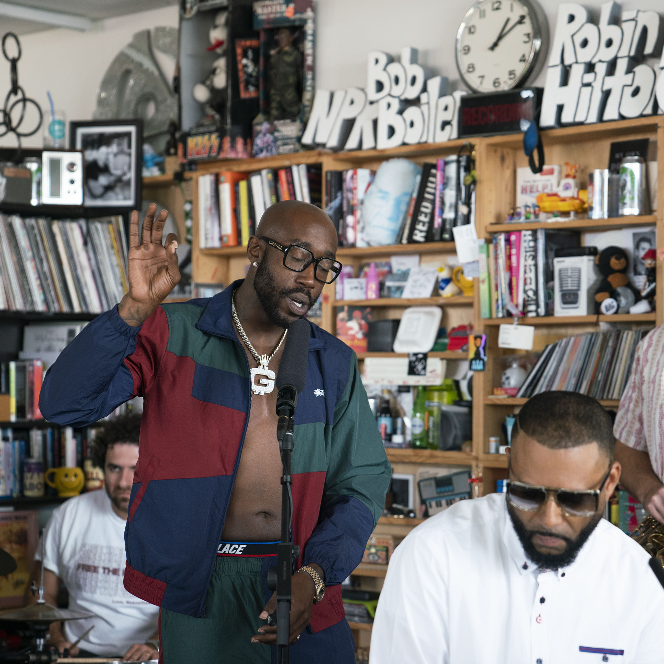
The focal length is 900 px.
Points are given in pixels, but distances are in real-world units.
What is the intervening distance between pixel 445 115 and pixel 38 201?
178 centimetres

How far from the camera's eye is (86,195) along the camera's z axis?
409cm

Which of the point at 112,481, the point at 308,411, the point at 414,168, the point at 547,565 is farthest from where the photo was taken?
the point at 414,168

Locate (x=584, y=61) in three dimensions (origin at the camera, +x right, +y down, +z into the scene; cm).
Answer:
(96, -103, 341)

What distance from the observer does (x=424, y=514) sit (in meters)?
3.89

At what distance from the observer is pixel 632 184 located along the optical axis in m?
3.33

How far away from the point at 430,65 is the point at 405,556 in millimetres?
2794

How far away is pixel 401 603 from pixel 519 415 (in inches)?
16.3

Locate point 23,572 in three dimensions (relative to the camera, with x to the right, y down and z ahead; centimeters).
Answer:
(-129, 101, 376)

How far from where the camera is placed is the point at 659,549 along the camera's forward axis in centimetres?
232

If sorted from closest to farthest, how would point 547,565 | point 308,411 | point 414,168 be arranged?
point 547,565 < point 308,411 < point 414,168

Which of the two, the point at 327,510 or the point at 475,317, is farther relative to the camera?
the point at 475,317

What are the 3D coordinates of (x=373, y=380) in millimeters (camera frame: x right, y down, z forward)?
(182, 213, 3977)

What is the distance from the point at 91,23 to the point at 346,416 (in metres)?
3.79

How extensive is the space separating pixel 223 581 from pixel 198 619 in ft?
0.29

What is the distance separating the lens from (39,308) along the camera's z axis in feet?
12.7

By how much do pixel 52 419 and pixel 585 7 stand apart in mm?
2756

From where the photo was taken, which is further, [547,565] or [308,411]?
[308,411]

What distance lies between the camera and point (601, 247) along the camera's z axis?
3564 mm

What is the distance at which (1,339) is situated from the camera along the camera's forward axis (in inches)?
156

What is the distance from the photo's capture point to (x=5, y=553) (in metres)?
2.83

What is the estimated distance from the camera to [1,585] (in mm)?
3668

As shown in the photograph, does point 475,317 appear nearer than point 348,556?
No
